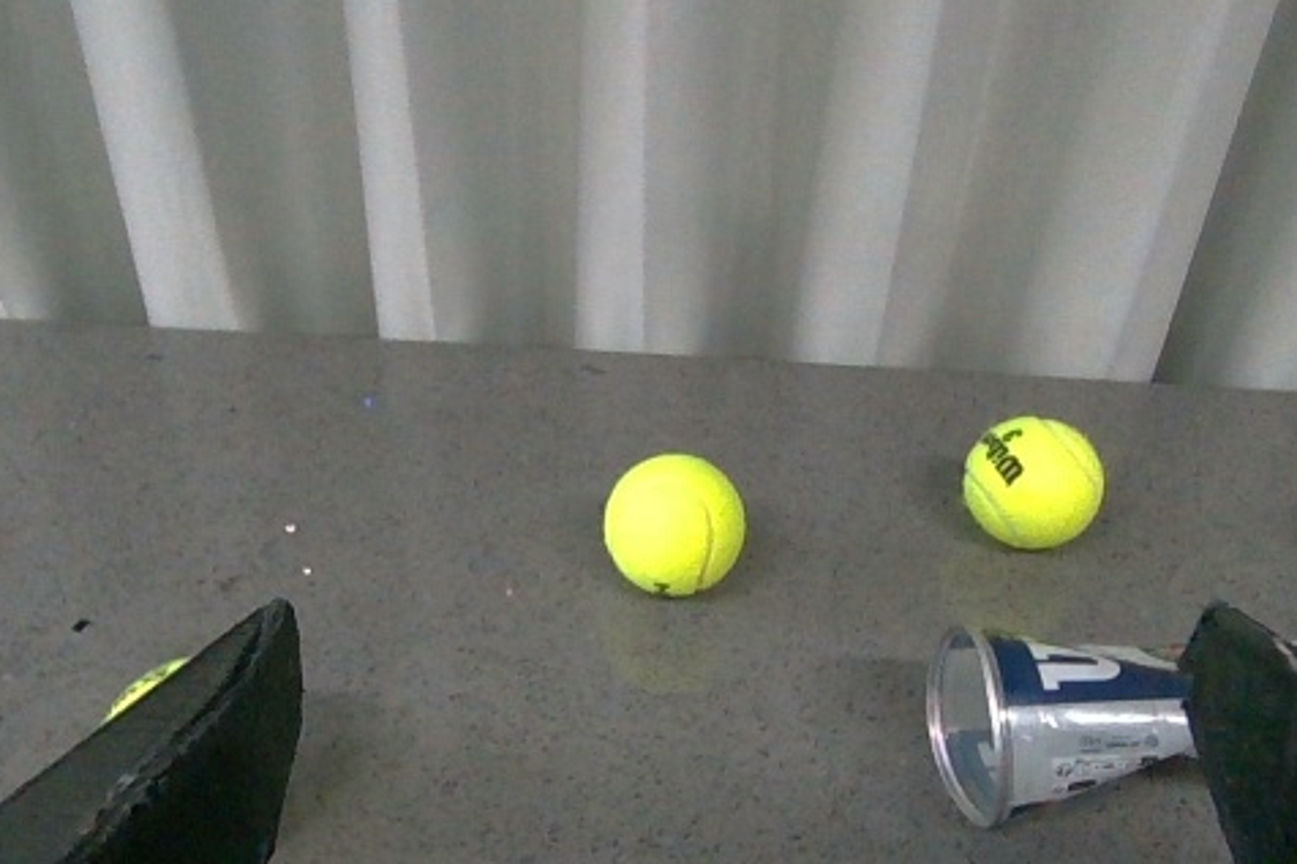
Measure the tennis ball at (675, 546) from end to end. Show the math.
Actual span ~ 6.5 cm
Edges: (675, 456), (675, 595)
Apparent span = 595 - 456 = 139 px
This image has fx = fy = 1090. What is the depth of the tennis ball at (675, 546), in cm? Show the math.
Distance from the camera = focal length * actual span / apparent span = 1090 * 6.5 / 139 = 51.0 cm
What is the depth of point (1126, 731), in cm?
38.4
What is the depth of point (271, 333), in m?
0.748
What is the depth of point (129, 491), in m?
0.584
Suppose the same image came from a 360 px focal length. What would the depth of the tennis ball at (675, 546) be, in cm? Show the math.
Distance from the camera = focal length * actual span / apparent span = 360 * 6.5 / 139 = 16.8 cm
